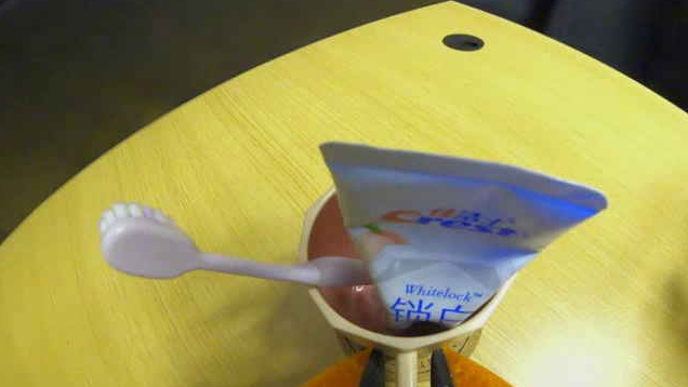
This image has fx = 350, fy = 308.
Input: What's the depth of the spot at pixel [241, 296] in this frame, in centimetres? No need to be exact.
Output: 28 centimetres.
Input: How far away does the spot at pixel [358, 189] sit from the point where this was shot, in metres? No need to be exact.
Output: 0.07 metres.
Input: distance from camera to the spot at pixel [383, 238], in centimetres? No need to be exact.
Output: 9 centimetres.
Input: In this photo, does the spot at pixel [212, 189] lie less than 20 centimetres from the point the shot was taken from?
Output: No.
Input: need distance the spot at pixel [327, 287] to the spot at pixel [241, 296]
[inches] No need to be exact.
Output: 7 inches.
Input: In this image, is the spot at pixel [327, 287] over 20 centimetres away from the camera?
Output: No.
